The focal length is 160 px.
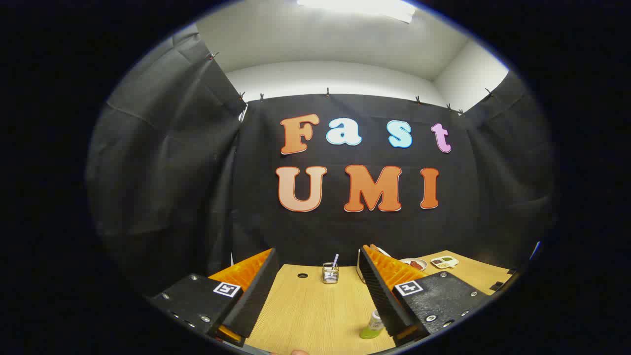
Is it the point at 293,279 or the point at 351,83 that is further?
the point at 351,83

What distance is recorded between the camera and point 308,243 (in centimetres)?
83.5

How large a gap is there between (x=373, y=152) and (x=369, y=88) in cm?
74.0

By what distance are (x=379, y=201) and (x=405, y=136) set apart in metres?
0.548

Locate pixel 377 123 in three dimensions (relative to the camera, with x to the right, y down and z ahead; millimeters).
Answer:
(390, -465, 967)

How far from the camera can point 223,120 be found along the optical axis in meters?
0.761

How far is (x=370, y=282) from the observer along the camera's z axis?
3.96 inches

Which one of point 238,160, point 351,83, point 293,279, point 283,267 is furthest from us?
point 351,83

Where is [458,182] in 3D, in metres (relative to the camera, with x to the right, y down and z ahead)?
(1.036, -0.015, 0.879)

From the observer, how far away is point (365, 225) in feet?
2.734

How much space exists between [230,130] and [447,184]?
4.944 ft

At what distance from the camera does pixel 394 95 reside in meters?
1.078

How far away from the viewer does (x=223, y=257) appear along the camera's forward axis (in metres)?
0.696

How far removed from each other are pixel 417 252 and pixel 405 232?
0.643 ft

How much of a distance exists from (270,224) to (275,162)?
0.409 m

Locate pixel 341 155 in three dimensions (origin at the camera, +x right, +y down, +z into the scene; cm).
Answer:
(12.5, -18.8, 91.4)

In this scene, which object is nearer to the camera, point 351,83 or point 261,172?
point 261,172

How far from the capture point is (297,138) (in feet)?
3.106

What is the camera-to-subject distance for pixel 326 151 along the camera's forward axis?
3.027 feet

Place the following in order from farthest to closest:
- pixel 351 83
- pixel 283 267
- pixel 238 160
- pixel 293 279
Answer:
1. pixel 351 83
2. pixel 238 160
3. pixel 283 267
4. pixel 293 279

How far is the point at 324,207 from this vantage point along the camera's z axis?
0.859 metres

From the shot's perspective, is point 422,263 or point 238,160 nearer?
point 422,263

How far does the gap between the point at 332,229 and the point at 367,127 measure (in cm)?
74.8
